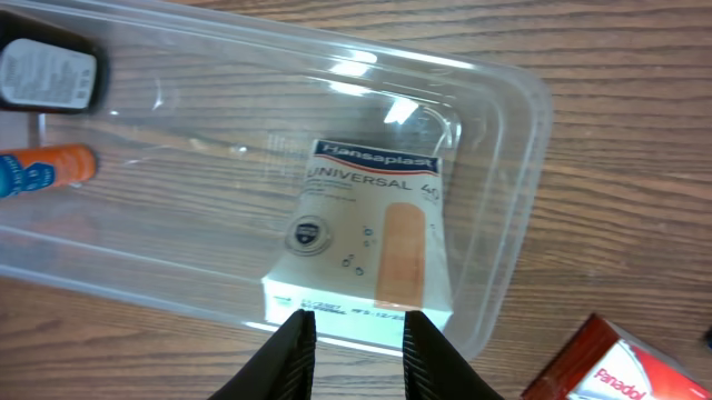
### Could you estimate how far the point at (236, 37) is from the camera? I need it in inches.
~9.4 in

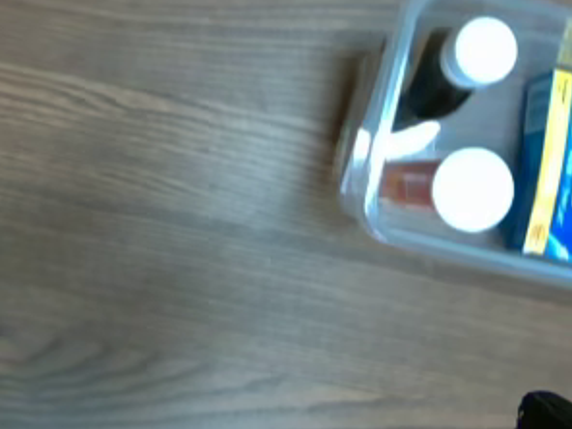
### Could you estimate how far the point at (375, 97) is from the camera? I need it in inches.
~12.8 in

